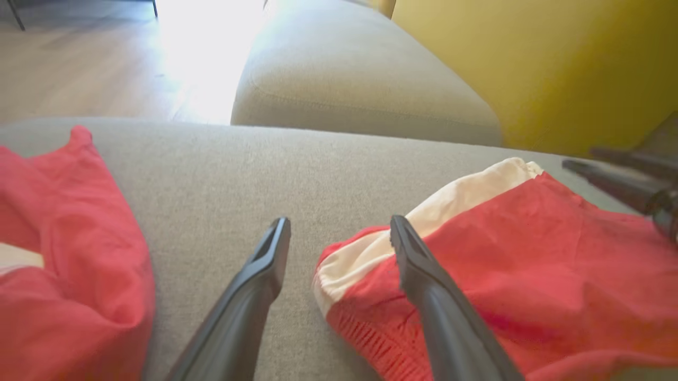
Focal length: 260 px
Please tell me whether the surface at 167,110 or the yellow wall seen at 556,63 is farther from the camera.
the surface at 167,110
Which one's nearer, the surface at 451,26 or the surface at 390,162?
the surface at 390,162
depth of the surface at 234,168
Roughly is fine.
0.21m
What's the depth to the surface at 576,247? Roughly is fine.
0.19m
